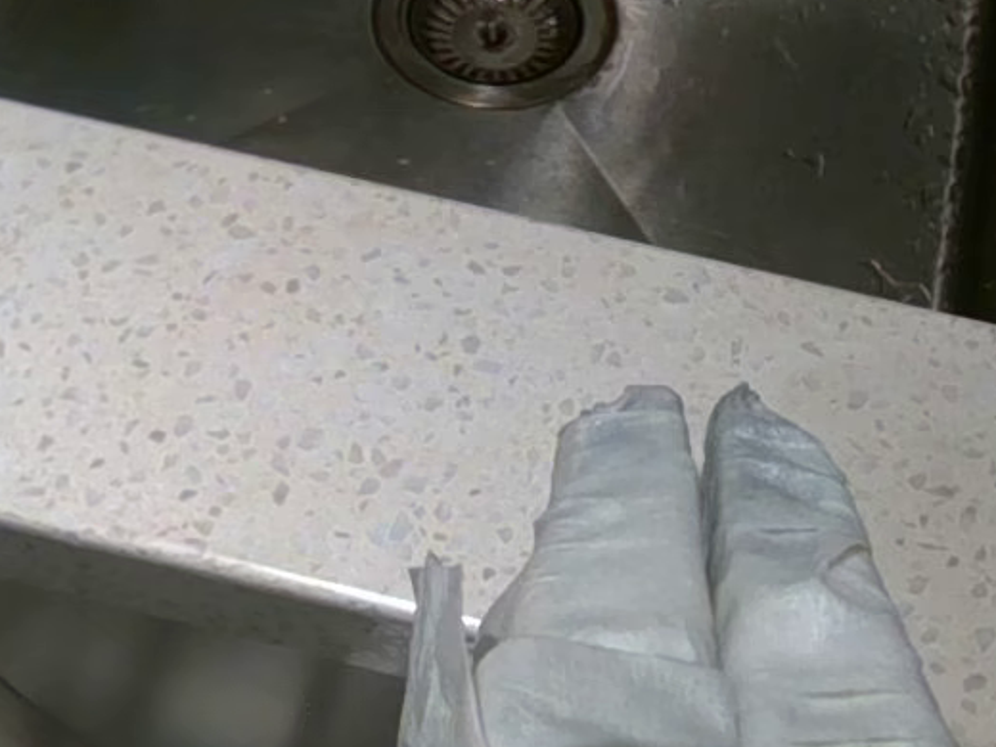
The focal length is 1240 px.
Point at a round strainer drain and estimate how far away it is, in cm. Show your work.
Location: (493, 16)
Edge pixels: (374, 19), (611, 19)
Size in pixels = 611 - 374 = 237 px
Physical size: about 11.5 cm
Depth = focal length * physical size / size in pixels = 1240 * 11.5 / 237 = 60.2 cm
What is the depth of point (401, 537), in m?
0.245
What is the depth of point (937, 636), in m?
0.242
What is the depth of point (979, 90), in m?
0.581
